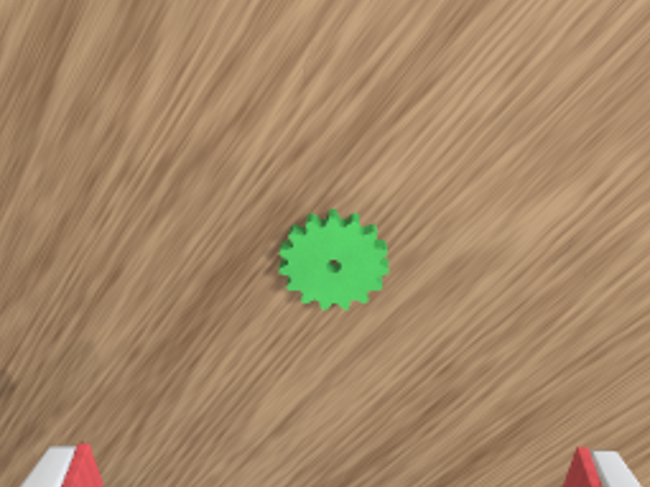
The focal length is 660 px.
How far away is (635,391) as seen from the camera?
1.122 feet

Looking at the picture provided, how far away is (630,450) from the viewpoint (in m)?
0.366

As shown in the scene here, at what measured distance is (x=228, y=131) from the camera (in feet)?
0.907

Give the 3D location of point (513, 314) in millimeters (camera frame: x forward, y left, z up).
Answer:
(319, -92, -35)

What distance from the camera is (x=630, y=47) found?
0.252 m

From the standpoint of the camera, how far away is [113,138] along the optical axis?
28.0cm

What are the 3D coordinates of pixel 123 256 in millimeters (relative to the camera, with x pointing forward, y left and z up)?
(311, 94, -7)

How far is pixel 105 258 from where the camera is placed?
0.312 meters

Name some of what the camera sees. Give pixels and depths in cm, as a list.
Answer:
- gear (340, 246): 29.4 cm

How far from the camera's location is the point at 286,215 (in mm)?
296

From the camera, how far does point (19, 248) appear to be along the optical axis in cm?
31.1
